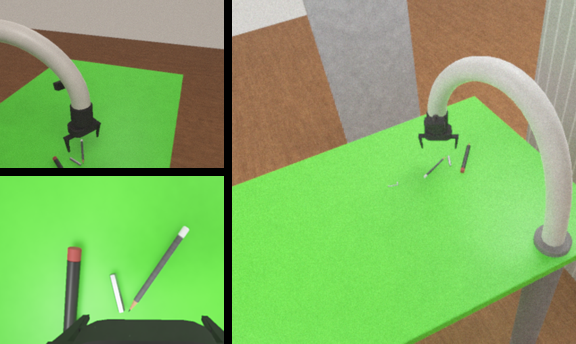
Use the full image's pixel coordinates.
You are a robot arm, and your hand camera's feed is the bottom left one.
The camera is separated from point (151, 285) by 22cm.
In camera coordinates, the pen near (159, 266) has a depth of 21cm.
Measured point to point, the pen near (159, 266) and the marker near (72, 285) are 10cm apart.
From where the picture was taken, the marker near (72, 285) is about 22cm away.
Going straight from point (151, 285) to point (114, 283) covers 4cm.
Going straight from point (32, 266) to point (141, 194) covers 14cm.
